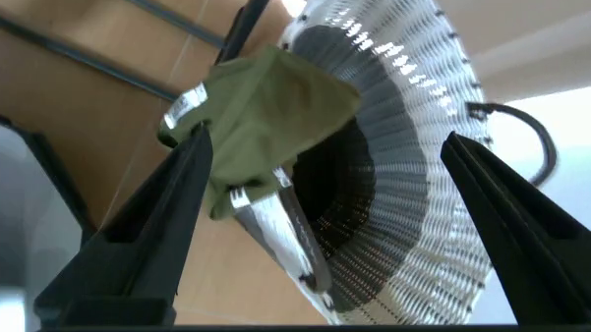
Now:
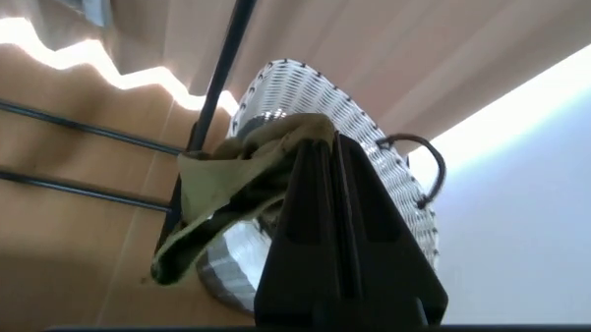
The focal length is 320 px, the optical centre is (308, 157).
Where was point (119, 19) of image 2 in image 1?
out of view
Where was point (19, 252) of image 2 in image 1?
[33, 120]
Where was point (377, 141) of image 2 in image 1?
[468, 104]
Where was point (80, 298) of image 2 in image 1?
[93, 180]
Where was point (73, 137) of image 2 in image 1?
out of view
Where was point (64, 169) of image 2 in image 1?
[83, 34]
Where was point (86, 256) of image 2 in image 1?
[101, 140]
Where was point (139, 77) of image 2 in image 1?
out of view
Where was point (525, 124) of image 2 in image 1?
out of view
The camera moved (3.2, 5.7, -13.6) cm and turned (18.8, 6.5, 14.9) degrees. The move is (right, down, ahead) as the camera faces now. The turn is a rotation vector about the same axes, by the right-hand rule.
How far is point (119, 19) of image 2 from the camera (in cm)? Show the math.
Same point in image 1: out of view, so can't triangulate
Depth ≈ 71.9 cm
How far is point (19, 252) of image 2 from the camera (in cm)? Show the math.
Same point in image 1: (33, 120)
Lens distortion: too large to triangulate
Depth ≈ 61.8 cm
